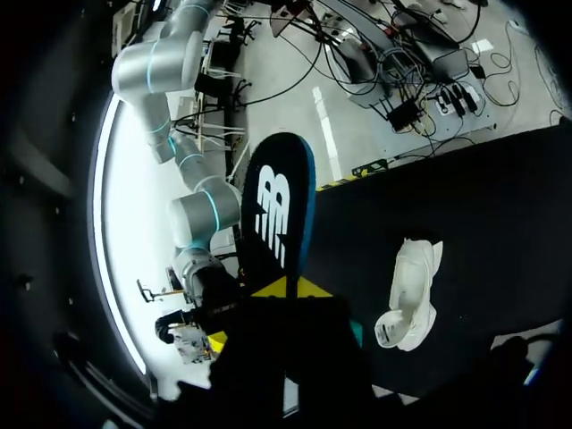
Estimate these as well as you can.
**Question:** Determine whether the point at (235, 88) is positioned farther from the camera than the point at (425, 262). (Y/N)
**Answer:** Y

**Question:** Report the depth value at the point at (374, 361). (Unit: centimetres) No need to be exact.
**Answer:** 40 cm

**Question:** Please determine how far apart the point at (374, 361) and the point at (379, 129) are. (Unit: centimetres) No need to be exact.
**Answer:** 120 cm

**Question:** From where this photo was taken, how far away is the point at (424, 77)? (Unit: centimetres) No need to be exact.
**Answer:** 61 cm

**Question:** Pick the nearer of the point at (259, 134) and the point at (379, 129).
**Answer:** The point at (379, 129)

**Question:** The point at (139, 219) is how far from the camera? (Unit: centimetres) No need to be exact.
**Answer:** 224 cm

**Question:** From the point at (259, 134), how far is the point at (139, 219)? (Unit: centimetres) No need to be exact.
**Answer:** 226 cm

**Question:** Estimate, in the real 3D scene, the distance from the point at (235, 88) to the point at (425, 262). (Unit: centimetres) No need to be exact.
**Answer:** 367 cm

